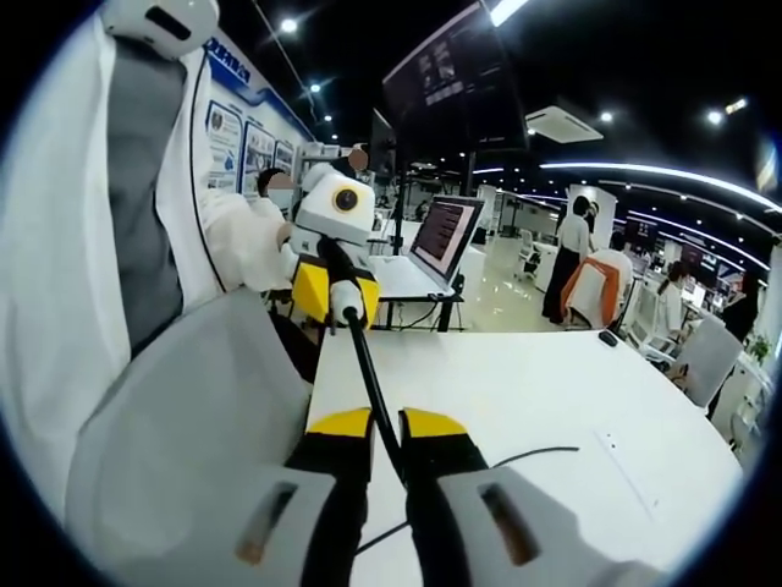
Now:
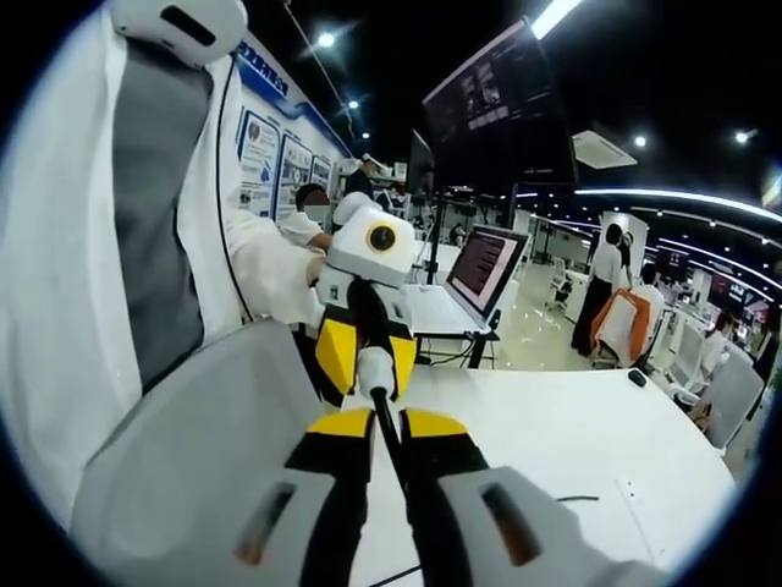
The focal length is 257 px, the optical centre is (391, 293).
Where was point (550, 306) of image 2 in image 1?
[519, 277]
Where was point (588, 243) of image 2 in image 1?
[556, 216]
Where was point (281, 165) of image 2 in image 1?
[245, 152]
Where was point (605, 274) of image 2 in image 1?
[572, 244]
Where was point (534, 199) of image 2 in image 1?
[500, 174]
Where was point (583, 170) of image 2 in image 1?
[546, 144]
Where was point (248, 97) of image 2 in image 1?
[212, 86]
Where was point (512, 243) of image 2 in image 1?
[470, 209]
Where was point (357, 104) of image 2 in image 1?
[319, 88]
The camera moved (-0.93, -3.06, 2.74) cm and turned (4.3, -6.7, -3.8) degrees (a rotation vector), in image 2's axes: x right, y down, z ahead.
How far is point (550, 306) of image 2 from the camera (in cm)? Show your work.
Match in image 1: (519, 277)
Lens distortion: too large to triangulate
Depth by eye ≈ 390.8 cm
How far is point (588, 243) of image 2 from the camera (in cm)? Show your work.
Match in image 1: (556, 216)
Lens distortion: too large to triangulate
Depth by eye ≈ 425.7 cm
